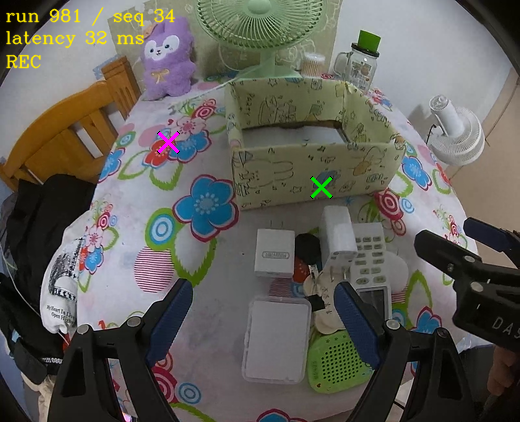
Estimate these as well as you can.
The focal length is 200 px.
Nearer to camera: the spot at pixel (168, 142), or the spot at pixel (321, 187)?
The spot at pixel (321, 187).
